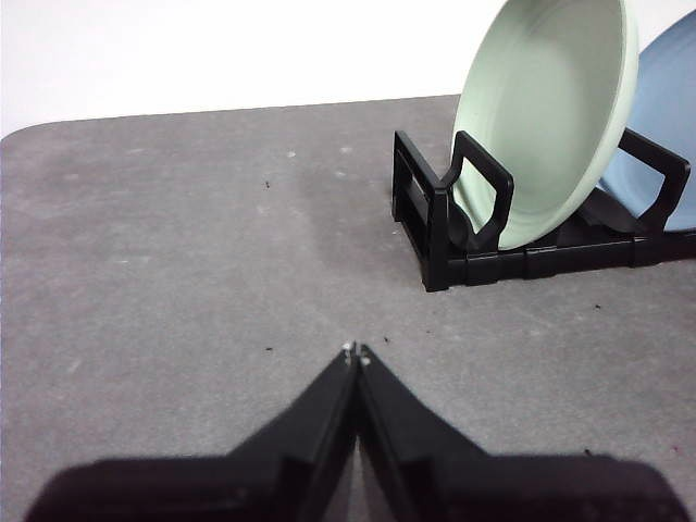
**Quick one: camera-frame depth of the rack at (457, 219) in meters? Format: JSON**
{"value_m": 0.38}

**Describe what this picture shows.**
A dark gripper points over a speckled grey surface, with a black rack holding a pale green plate and a blue plate on the right.

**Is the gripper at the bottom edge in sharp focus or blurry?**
Mostly blurry

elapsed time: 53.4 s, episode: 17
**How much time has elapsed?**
53.4 s

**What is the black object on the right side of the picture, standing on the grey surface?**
A dish rack

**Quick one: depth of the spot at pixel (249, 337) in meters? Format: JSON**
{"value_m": 0.31}

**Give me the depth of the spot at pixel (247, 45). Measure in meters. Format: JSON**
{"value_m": 0.67}

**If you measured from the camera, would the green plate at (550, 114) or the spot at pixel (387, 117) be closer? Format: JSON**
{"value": "green plate at (550, 114)"}

